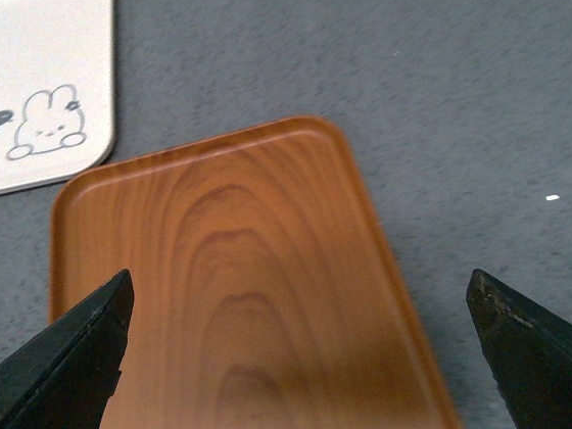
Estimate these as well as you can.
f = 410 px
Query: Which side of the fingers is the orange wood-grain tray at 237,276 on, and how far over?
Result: 2.1 centimetres to the left.
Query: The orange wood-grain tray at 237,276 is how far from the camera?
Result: 25.9 centimetres.
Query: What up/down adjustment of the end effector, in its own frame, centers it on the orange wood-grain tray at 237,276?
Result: 10.9 centimetres down.
